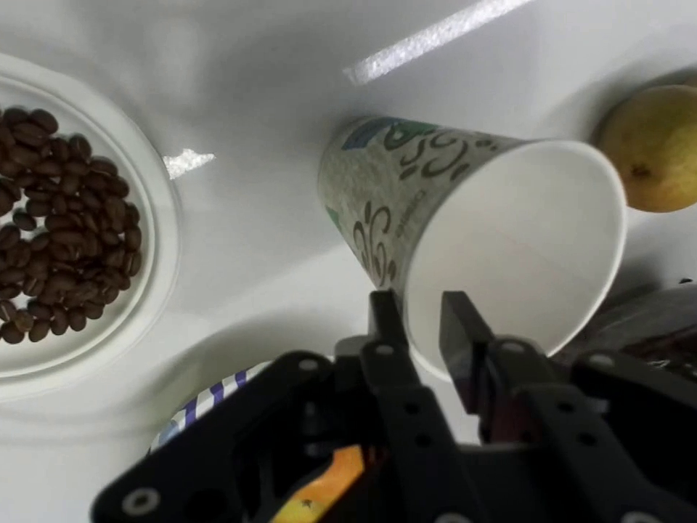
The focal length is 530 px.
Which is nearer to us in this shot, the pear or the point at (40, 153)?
the point at (40, 153)
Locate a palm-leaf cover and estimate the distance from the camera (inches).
not in the image
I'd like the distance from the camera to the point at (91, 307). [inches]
9.2 inches
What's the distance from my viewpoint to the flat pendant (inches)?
flat pendant not found
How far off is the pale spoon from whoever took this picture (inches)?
no pale spoon in this image
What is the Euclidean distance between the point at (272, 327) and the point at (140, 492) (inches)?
8.0 inches
